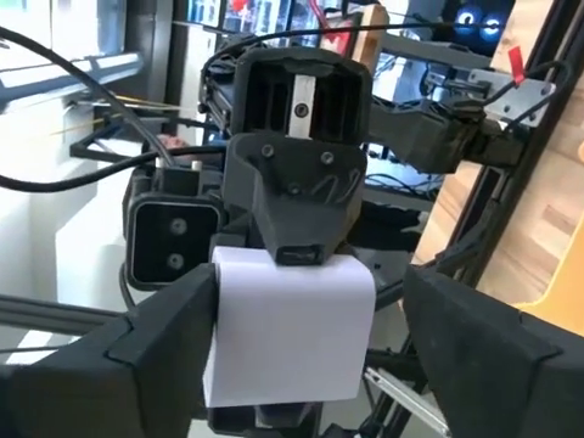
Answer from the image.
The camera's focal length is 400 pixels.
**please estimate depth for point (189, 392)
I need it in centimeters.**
It's roughly 8.2 centimeters from the lens.

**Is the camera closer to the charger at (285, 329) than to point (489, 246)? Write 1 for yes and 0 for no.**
1

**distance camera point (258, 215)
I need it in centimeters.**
About 12.9 centimeters.

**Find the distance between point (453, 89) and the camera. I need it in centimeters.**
Its depth is about 58.1 centimeters.

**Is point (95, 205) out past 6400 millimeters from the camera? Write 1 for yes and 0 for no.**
0

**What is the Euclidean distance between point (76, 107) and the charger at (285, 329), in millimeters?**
Just about 3727 millimeters.

